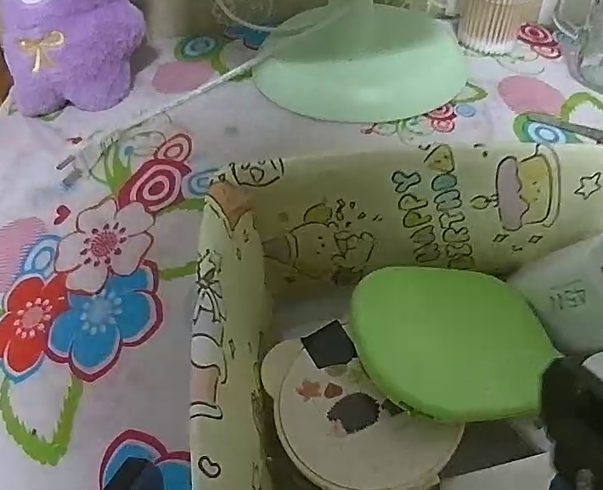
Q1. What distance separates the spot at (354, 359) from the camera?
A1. 7.9 in

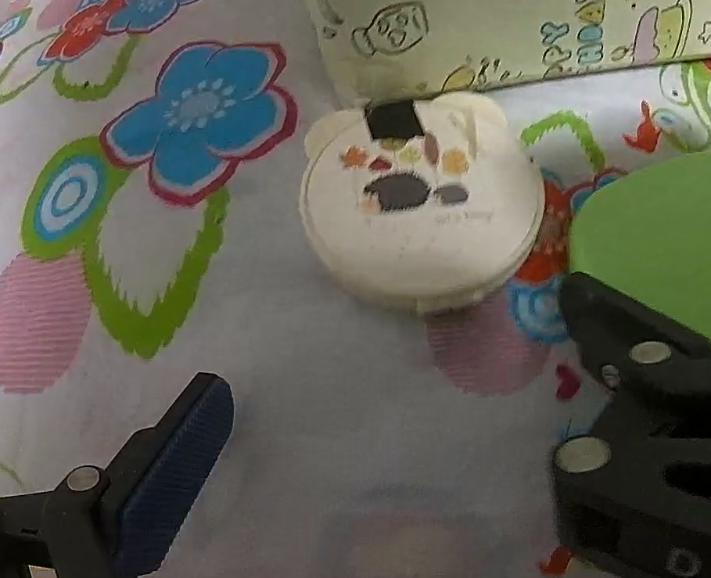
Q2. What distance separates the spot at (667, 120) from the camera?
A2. 6.0 in

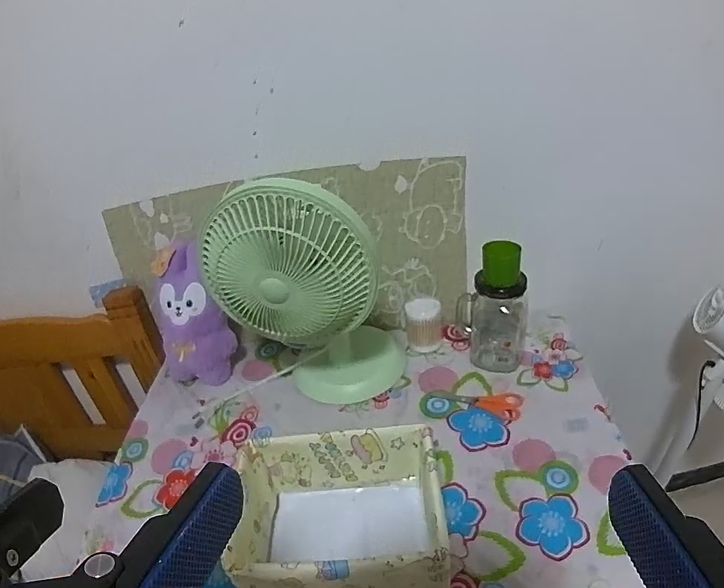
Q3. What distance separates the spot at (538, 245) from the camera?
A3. 27.4 in

